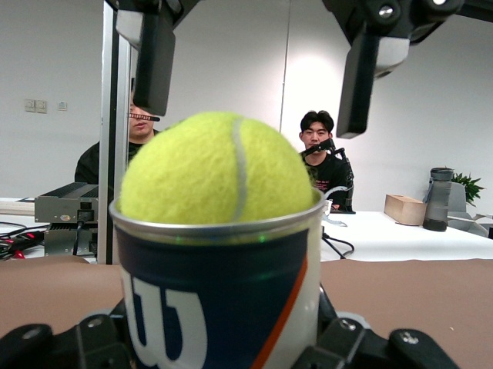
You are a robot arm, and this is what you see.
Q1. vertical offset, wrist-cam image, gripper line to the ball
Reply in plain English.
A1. The gripper's vertical error to the ball, expressed in its own frame, is 0.074 m up.

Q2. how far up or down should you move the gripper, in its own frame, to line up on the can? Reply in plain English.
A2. Measured in the wrist cam image, the can's vertical distance from the end effector's aim line is 0.039 m up.

